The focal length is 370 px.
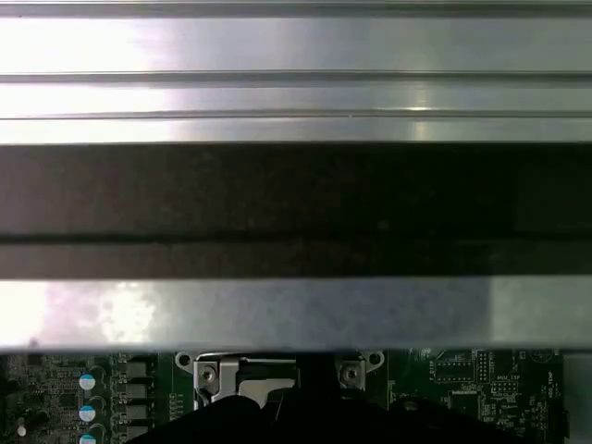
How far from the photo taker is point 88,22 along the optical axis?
203mm

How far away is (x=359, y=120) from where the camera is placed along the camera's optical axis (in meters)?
0.209

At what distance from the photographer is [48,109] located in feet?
0.679

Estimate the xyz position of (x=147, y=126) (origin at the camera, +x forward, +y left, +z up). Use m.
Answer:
(0.209, 0.084, 0.057)

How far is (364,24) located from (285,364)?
0.188m

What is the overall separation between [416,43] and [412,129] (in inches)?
1.88

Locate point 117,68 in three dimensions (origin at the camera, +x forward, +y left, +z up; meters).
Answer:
(0.205, 0.099, 0.088)

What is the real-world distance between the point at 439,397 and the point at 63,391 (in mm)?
188

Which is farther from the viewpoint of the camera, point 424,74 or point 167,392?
point 424,74

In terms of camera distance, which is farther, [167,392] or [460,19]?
[460,19]

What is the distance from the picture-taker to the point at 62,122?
0.208 m

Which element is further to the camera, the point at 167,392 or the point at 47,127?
the point at 47,127

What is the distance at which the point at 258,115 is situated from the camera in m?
0.209

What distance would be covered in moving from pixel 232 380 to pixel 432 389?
0.326 feet

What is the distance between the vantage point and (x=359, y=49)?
8.08 inches

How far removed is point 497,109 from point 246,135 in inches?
5.71

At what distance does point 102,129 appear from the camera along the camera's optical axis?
209mm

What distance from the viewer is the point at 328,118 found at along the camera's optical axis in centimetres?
20.9

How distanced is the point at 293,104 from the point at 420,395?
0.168 metres

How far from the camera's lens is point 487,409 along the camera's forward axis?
7.20 inches

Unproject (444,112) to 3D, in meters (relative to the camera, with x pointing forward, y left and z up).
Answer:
(0.209, -0.086, 0.065)
